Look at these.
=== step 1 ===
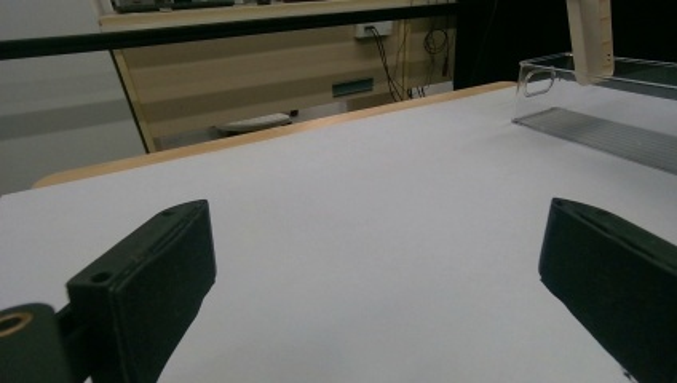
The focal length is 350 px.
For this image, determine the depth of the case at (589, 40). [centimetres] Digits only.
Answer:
34.4
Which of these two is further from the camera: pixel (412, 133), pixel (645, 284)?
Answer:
pixel (412, 133)
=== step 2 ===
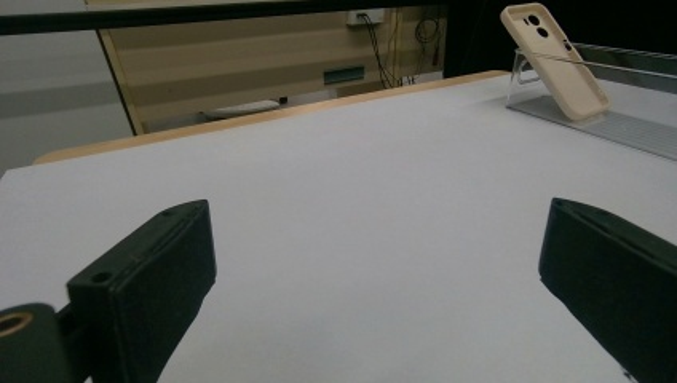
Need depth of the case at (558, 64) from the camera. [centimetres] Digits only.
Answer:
39.8
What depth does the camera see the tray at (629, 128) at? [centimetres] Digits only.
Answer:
35.1
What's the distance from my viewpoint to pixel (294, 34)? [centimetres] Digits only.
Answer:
142.0
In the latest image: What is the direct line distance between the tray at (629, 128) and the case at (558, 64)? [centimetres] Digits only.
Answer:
10.4
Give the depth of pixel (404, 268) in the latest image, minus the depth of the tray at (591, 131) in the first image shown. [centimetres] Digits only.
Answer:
-14.8
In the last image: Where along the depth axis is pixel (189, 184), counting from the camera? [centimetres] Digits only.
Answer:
31.0
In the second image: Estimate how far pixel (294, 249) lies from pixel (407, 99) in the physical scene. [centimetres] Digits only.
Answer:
34.5
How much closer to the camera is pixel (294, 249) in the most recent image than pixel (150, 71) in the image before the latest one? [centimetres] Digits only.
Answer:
100.7
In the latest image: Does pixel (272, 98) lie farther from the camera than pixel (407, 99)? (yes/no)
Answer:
yes
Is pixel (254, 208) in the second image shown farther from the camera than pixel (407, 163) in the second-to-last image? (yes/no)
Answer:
no
